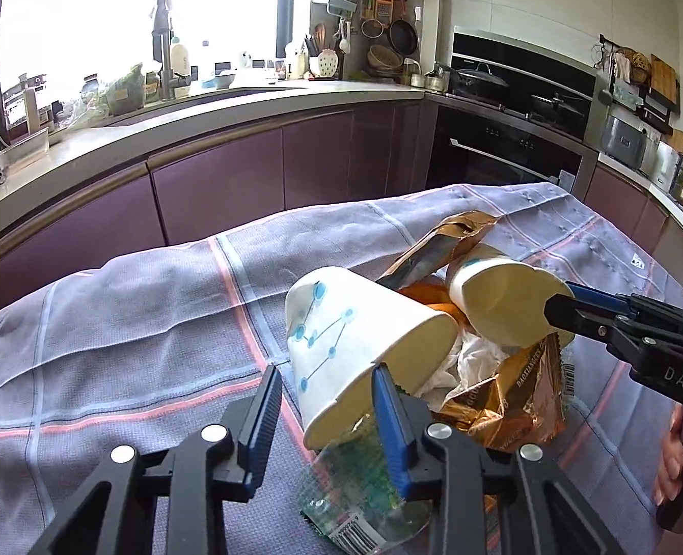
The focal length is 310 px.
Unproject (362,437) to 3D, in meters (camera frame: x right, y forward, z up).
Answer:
(0.010, 0.127, -0.071)

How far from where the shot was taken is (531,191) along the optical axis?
1.477 ft

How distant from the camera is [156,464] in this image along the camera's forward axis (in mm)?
64

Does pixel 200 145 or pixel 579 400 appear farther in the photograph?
pixel 200 145

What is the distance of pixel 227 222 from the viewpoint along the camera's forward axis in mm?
632

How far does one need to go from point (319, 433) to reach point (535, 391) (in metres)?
0.107

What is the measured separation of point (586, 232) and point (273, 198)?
0.670 meters

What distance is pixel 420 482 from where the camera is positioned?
0.201 ft

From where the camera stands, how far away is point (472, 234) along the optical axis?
173 millimetres

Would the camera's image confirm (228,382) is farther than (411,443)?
Yes

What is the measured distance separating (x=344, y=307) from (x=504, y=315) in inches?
3.25

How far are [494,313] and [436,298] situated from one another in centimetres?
5.3

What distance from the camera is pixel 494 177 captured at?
1367 millimetres

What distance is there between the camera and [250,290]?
22.1 centimetres

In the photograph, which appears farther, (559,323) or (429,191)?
(429,191)

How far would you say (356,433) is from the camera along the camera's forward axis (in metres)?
0.127

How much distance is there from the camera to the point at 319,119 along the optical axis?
0.769m

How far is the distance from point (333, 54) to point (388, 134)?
623mm

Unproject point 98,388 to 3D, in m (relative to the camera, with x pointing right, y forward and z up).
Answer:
(-0.150, 0.141, -0.067)

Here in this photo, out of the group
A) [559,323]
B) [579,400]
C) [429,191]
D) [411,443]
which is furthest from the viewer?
[429,191]

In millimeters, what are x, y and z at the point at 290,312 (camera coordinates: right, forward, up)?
(-28, 170, -19)

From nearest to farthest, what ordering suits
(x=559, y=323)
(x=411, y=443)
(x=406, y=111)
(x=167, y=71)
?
(x=411, y=443) → (x=559, y=323) → (x=167, y=71) → (x=406, y=111)

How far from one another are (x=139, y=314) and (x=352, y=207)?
0.742 ft
